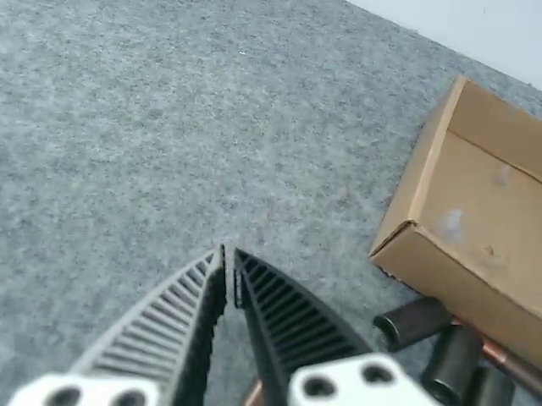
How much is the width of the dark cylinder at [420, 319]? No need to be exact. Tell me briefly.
17 mm
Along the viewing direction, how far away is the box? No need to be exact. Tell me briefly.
258 mm.
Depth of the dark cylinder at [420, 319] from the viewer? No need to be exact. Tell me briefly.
189 mm.
